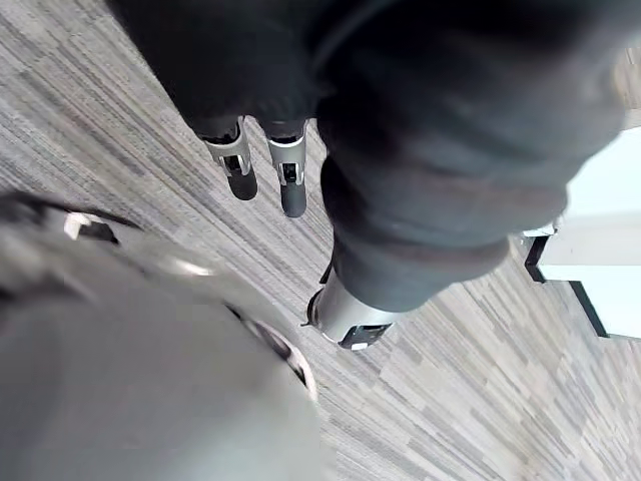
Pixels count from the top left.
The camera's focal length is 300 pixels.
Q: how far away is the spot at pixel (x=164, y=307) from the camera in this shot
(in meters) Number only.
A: 0.121
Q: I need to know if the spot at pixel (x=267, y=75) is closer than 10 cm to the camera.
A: Yes.
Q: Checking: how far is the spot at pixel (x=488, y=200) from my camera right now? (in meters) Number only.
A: 0.061
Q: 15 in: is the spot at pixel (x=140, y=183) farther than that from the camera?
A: Yes.
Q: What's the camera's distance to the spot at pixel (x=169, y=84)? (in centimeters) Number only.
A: 7.9
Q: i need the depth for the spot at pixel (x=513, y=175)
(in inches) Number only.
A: 2.2
